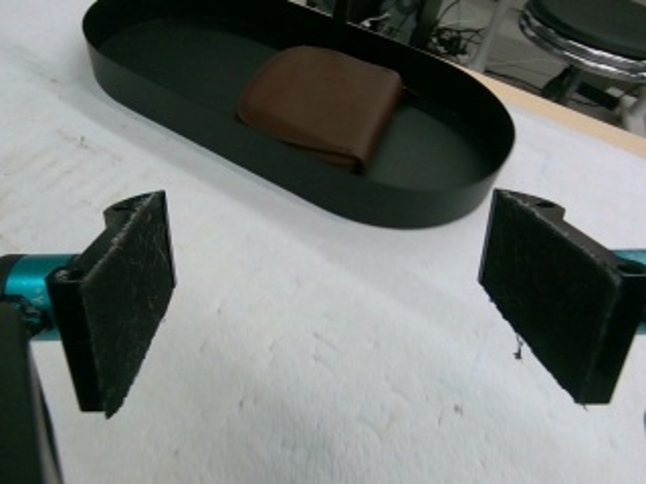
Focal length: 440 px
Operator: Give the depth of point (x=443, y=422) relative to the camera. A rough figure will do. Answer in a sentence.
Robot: It's roughly 0.17 meters from the lens.
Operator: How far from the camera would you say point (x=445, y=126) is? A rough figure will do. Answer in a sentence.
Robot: It's roughly 0.31 meters from the lens.
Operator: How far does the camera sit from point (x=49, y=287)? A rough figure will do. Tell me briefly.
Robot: Depth: 0.07 meters.
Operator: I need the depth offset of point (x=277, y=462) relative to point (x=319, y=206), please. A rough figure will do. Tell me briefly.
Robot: Roughly -0.09 meters.
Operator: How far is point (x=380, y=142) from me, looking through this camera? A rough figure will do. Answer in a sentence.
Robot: It's 0.29 meters away.
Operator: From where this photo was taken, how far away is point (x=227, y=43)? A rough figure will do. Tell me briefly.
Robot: Roughly 0.34 meters from the viewpoint.
